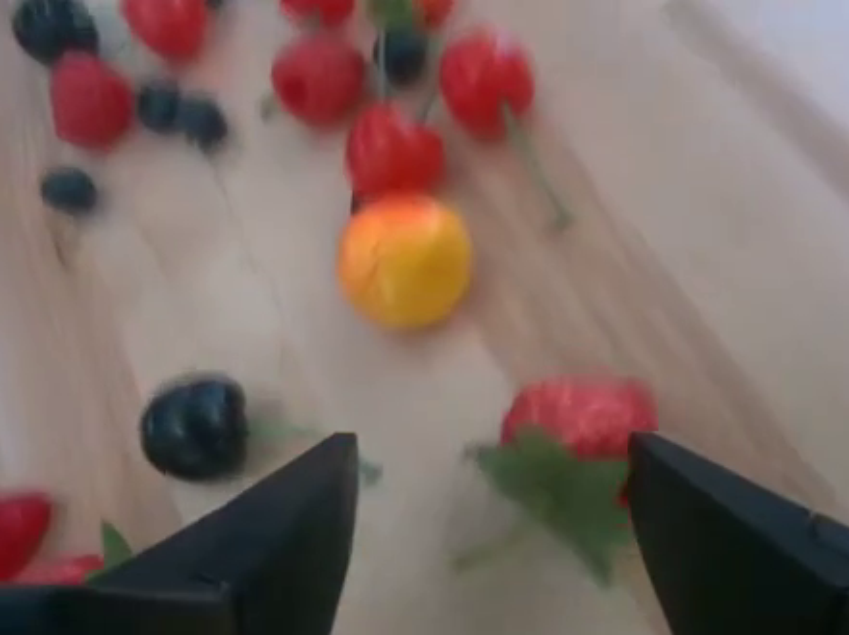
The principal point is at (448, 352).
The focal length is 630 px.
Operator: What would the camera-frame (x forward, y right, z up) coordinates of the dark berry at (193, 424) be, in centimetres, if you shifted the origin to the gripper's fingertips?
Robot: (2.8, -6.6, 0.3)
